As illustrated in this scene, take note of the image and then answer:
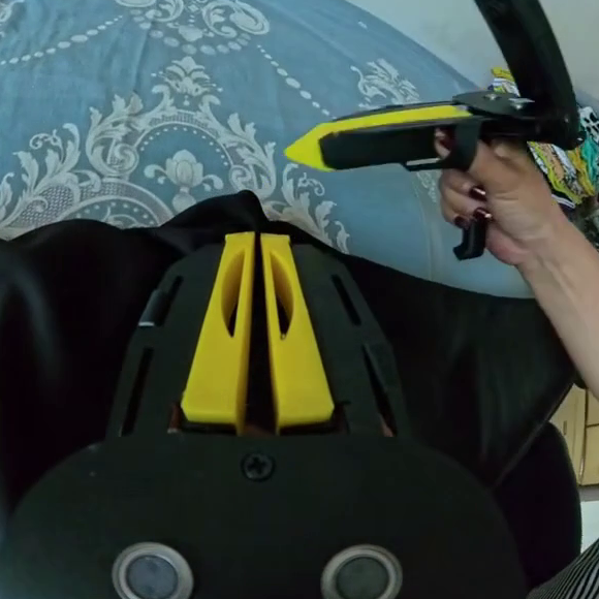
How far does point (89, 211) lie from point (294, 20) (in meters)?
0.57

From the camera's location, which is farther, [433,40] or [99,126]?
[433,40]

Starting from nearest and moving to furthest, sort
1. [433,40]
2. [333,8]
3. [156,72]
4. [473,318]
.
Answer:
[156,72]
[473,318]
[333,8]
[433,40]

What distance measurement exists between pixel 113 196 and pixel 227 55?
0.957ft

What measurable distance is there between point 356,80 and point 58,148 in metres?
0.51

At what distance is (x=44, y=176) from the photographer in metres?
0.18

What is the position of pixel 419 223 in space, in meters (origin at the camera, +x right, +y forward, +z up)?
(0.184, 0.411, 0.108)

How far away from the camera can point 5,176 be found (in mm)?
157

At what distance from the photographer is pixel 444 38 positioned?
0.71 m

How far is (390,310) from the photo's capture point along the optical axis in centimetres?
29.3

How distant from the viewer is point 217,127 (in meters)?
0.28

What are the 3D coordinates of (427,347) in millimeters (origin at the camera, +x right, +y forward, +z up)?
(142, 311, -56)

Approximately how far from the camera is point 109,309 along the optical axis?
0.15 meters

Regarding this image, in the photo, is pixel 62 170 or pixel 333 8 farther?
pixel 333 8

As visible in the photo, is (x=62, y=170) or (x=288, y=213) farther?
(x=288, y=213)

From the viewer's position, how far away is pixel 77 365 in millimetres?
137

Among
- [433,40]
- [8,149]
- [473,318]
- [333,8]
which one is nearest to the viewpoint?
[8,149]

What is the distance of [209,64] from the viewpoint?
11.59 inches

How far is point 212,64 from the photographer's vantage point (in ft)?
0.97

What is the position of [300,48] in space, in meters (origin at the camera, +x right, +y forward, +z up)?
(0.017, 0.394, 0.444)

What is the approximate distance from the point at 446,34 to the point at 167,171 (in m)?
1.15

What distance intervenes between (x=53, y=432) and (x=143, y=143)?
0.876 ft

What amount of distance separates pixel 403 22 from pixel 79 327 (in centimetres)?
117.1
